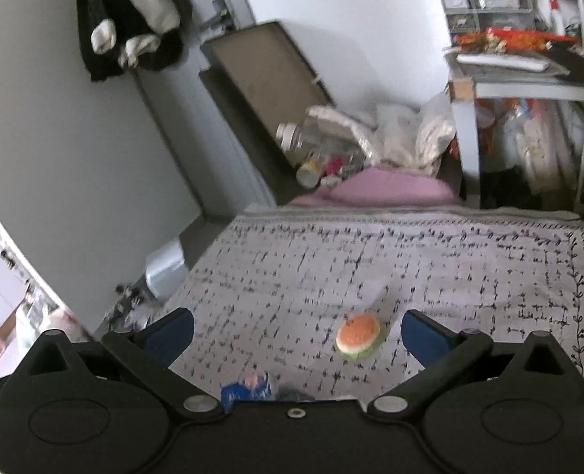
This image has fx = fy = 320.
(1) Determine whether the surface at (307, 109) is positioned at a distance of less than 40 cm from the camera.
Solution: no
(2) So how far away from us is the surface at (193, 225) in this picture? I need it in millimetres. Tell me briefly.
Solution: The estimated depth of the surface at (193, 225) from the camera is 1733 mm.
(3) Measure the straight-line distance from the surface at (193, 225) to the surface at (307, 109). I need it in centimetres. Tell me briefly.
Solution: Measured in 3D, the distance from the surface at (193, 225) to the surface at (307, 109) is 104.7 cm.
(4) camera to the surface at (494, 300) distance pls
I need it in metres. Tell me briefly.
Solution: The distance between the lens and the surface at (494, 300) is 0.356 m.
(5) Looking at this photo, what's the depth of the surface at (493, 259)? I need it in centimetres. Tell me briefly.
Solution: The surface at (493, 259) lies at roughly 39.7 cm from the camera.
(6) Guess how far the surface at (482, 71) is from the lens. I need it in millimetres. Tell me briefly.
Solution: Looking through the camera, the surface at (482, 71) is about 390 mm away.
